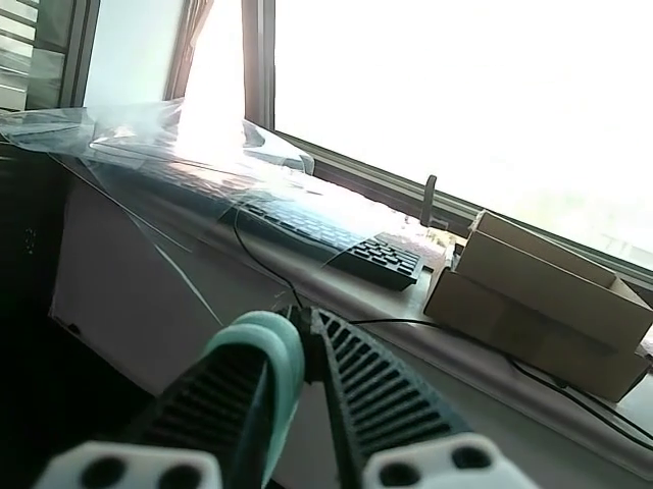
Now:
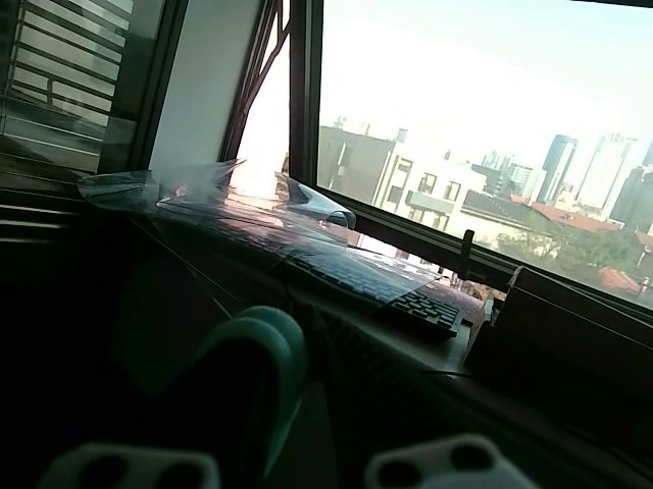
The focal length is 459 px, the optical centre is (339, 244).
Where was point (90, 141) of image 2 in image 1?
[13, 74]
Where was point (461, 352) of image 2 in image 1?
[421, 299]
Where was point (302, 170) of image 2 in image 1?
[258, 112]
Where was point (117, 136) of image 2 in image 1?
[44, 69]
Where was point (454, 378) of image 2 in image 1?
[414, 326]
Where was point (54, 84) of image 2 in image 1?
out of view
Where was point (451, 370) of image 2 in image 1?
[411, 317]
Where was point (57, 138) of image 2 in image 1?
out of view
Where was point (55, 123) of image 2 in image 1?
out of view
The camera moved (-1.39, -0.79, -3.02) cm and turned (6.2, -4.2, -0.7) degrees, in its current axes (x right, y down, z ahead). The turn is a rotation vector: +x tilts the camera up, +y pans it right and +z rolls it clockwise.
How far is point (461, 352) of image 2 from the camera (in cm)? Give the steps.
Same point in image 1: (421, 299)
Lens distortion: small
Corrected for the turn = (421, 299) rotated by (-6.2, 4.2, 0.7) degrees = (457, 353)
Parallax in x = 457 - 461 = -4 px, too small to triangulate
Estimated depth ≈ 59.0 cm
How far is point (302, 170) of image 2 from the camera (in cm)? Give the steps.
Same point in image 1: (258, 112)
Lens distortion: small
Corrected for the turn = (258, 112) rotated by (-6.2, 4.2, 0.7) degrees = (295, 165)
Parallax in x = 295 - 302 = -7 px, too small to triangulate
Estimated depth ≈ 117.8 cm
